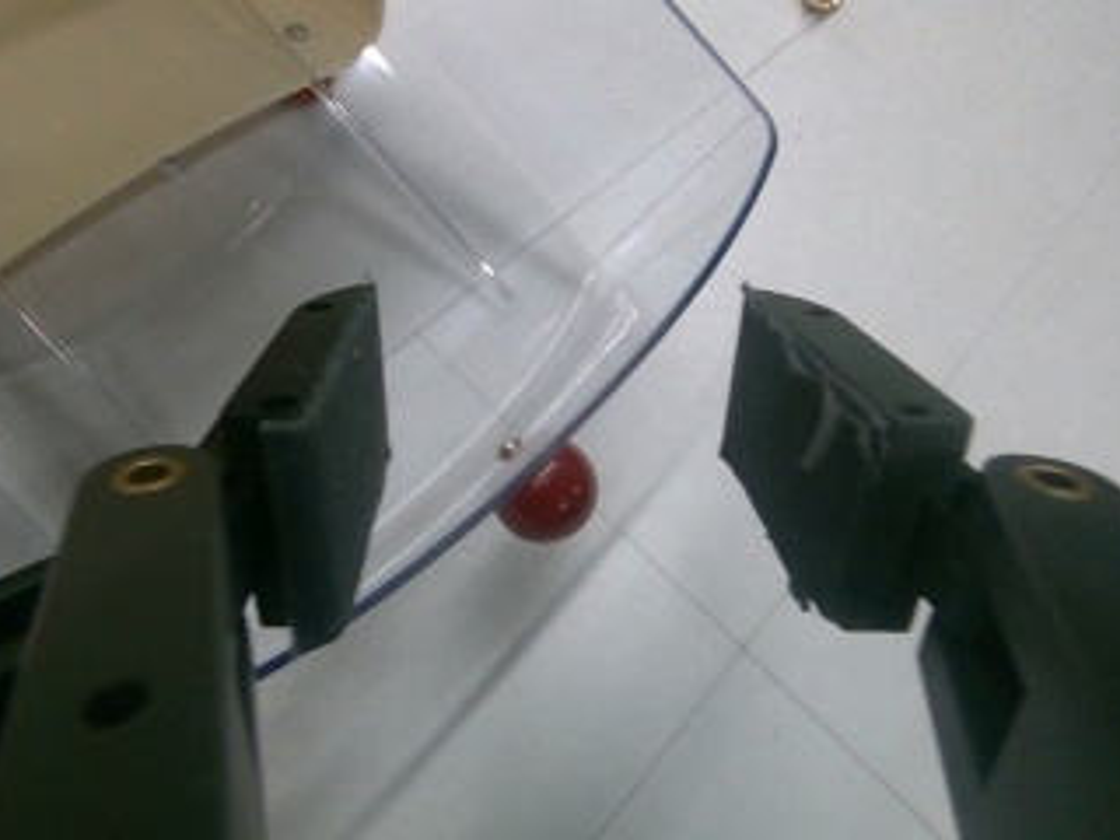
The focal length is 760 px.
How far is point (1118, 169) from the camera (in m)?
0.221
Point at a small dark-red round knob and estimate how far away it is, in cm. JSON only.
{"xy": [547, 512], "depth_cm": 12.1}
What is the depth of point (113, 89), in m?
0.158
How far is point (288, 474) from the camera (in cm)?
8.0
